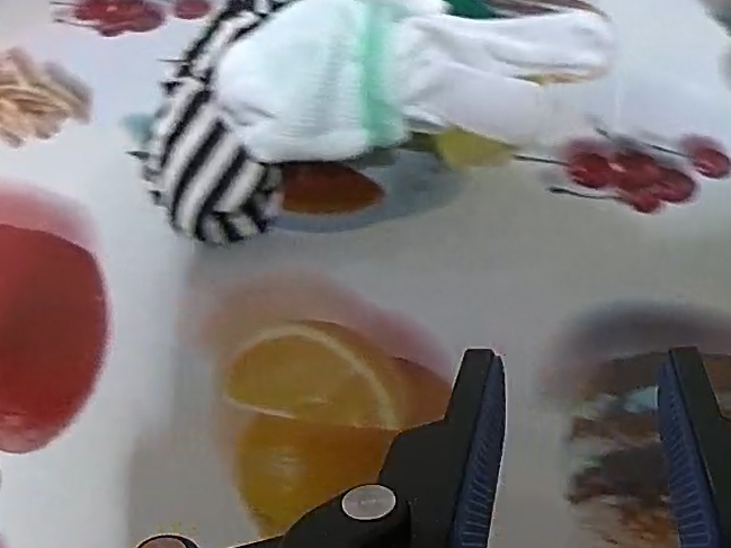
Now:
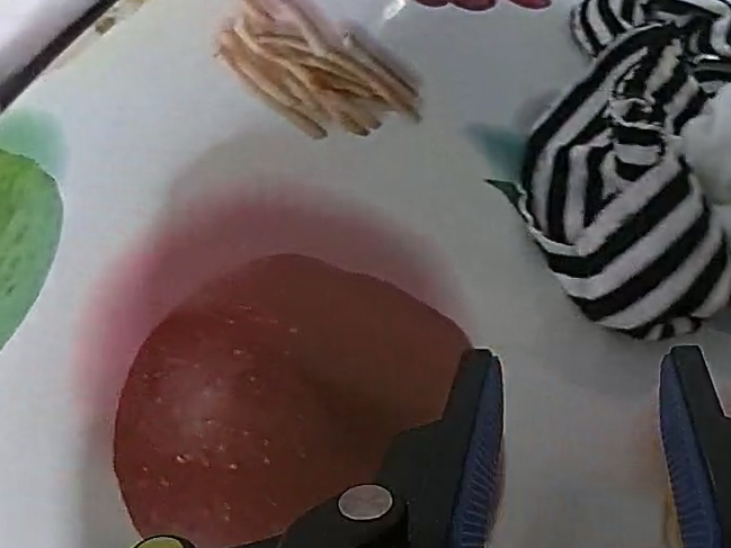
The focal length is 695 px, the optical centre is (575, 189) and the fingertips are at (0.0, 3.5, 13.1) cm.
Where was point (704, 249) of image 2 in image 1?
[234, 162]
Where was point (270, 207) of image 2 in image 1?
out of view
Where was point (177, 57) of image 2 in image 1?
out of view
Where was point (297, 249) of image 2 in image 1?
out of view
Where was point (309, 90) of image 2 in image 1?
[15, 115]
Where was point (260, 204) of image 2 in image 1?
out of view
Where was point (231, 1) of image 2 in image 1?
out of view
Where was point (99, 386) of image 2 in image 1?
out of view
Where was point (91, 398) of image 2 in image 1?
out of view
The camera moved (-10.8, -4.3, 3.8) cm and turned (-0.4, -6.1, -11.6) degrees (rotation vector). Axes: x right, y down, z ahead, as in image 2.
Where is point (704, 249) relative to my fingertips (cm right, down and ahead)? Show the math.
In image 1: (234, 162)
Lens distortion: too large to triangulate
Depth by eye ≈ 15.8 cm
Right of the camera = (x - centre x) * depth / focal length = (704 - 575) * 15.8 / 695 = 2.9 cm
Down from the camera = (y - centre y) * depth / focal length = (249 - 189) * 15.8 / 695 = 1.4 cm
Offset = (right, down, depth) - fingertips = (2.9, 1.4, 15.8) - (0.0, 3.5, 13.1) = (2.9, -2.1, 2.7) cm
Between the fingers? no
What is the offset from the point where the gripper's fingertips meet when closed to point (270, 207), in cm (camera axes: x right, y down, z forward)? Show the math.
In image 1: out of view, so can't triangulate
Depth by eye ≈ 16.1 cm
Right of the camera ≈ -7.6 cm
Down from the camera ≈ 0.4 cm
Offset = (right, down, depth) - fingertips = (-7.6, 0.4, 16.1) - (0.0, 3.5, 13.1) = (-7.6, -3.1, 3.0) cm
Between the fingers? no
